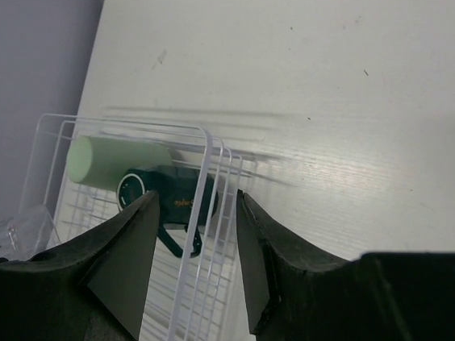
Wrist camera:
Ignoring left-right and up-down, how far ahead of the fingers along the gripper's axis is the dish rack located at (202, 302)? Reply in plain English. Answer: Roughly 4.6 centimetres.
Is the gripper to the left of the pale green tumbler located at (98, 161) in the image? Write 1 for yes and 0 for no. Answer: 0
Teleop check — nudging the hand 30 centimetres forward, would it still be short of the pale green tumbler located at (98, 161)? Write 1 for yes and 0 for no. Answer: 0
